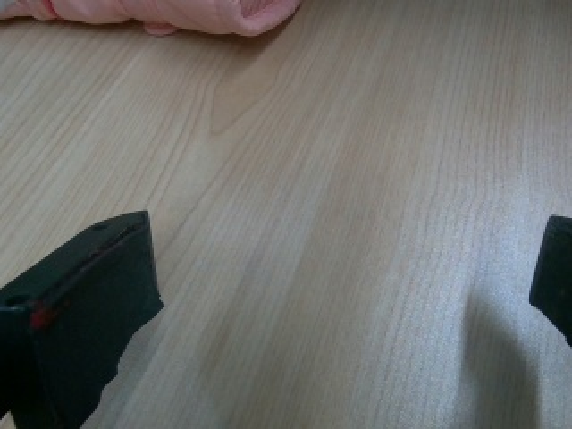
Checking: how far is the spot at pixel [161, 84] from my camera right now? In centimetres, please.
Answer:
16.5
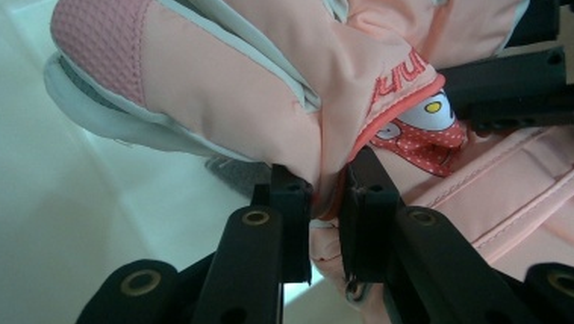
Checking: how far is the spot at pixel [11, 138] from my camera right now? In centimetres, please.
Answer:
18.6
